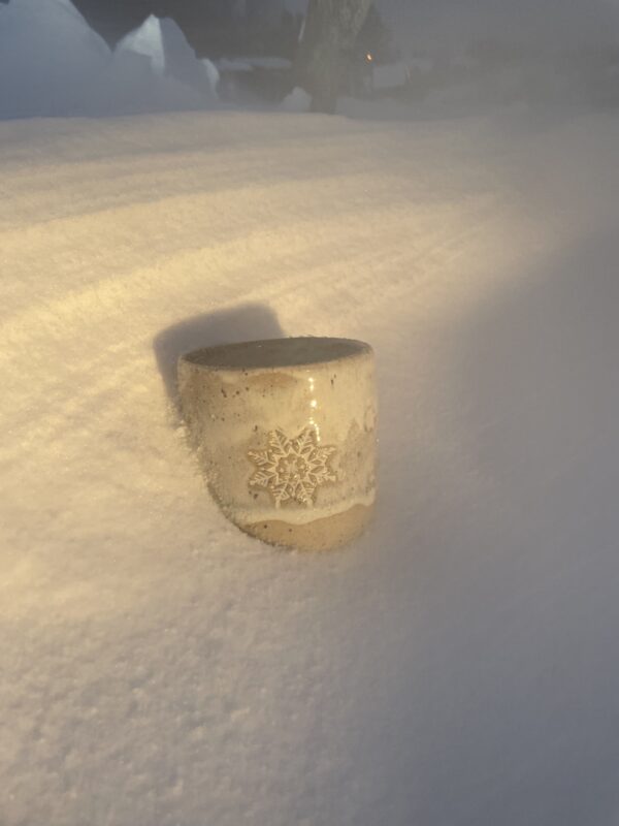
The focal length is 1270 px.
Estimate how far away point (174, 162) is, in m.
0.669
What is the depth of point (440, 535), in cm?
57.0
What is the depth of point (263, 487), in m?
0.537
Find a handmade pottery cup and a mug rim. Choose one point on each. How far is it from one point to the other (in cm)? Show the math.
Handmade pottery cup: pixel (286, 435), depth ≈ 53.1 cm
Mug rim: pixel (275, 348), depth ≈ 57.3 cm
Offset across the image ≈ 3.9 cm
Depth offset = 57.3 - 53.1 = 4.2 cm
Distance = √(offset across the image² + depth offset²) = √(3.9² + 4.2²) = 5.7 cm
